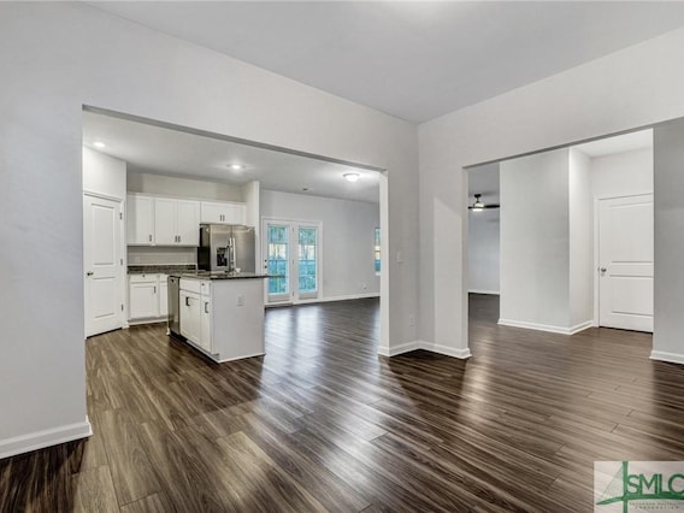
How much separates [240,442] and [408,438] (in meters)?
1.06

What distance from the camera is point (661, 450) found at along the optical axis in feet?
6.71

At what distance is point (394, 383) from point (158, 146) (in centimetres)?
448

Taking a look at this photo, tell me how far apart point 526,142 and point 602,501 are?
2905 millimetres

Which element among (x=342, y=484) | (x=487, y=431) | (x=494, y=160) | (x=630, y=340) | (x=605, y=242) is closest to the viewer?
(x=342, y=484)

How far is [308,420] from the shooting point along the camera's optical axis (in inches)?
94.3

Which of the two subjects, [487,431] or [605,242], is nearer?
[487,431]

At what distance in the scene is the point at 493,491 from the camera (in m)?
1.68

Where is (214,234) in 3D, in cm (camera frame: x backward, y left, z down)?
(-663, 251, -44)

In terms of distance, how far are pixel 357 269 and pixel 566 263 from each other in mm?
5550

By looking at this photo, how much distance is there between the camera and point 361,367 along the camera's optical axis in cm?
357

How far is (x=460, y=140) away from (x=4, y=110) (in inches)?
153

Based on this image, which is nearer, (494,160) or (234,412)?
(234,412)

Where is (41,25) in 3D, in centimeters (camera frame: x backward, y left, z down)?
(-203, 184, -141)

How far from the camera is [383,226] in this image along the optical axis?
4.07m

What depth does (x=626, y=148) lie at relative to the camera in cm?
532

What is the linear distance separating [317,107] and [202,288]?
94.1 inches

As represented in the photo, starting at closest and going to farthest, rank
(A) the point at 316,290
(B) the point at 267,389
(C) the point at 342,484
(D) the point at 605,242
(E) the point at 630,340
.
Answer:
(C) the point at 342,484 → (B) the point at 267,389 → (E) the point at 630,340 → (D) the point at 605,242 → (A) the point at 316,290

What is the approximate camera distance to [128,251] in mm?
6189

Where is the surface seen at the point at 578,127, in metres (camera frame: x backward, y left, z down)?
(-3.02, -2.05, -1.13)

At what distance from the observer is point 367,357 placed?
3966mm

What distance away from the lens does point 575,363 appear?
375 cm

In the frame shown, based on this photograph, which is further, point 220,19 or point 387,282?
point 387,282
